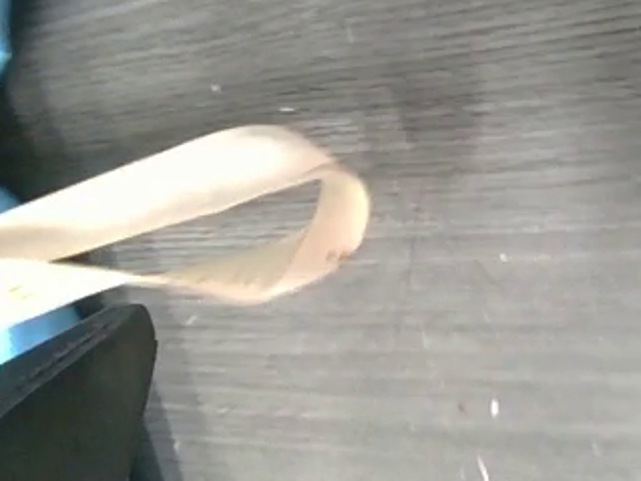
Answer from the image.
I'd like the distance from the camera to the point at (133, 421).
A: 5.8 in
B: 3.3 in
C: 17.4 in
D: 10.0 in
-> A: 5.8 in
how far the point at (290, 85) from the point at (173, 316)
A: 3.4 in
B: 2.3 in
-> A: 3.4 in
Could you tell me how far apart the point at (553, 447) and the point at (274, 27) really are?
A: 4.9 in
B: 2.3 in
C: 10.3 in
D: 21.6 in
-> A: 4.9 in
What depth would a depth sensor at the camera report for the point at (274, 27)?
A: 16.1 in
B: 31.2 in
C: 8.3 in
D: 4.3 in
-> C: 8.3 in
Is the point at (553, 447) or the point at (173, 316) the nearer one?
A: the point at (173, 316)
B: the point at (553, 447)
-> B: the point at (553, 447)
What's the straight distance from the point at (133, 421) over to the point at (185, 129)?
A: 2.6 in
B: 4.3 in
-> B: 4.3 in
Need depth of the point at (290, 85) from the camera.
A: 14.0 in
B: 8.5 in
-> B: 8.5 in
